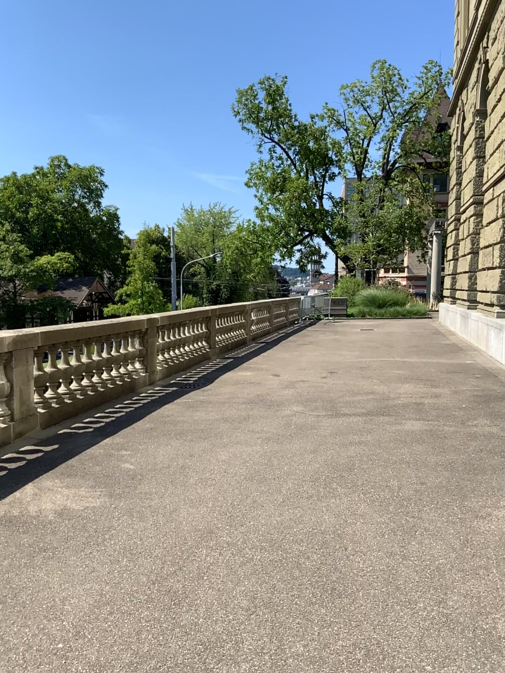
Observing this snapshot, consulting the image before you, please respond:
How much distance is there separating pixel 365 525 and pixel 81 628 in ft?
5.71

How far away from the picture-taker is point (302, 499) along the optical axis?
12.7 ft

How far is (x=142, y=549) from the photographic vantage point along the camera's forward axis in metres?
3.17

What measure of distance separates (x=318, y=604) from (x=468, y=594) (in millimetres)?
723

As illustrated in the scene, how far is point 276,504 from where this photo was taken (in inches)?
148

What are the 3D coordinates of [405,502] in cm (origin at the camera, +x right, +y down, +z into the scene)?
(103, 116, 377)

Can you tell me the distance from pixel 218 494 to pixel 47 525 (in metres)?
1.13

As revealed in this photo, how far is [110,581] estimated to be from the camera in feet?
9.27

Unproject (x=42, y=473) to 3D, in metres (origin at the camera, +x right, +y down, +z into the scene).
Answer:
(-1.75, 1.21, 4.71)

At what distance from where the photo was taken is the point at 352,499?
12.6 feet

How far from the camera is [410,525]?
3.39 m

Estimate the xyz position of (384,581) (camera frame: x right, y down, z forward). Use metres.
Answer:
(0.65, 1.24, 2.78)

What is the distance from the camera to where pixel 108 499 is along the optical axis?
393 cm

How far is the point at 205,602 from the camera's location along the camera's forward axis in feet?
8.55

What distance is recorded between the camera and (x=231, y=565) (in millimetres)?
2959
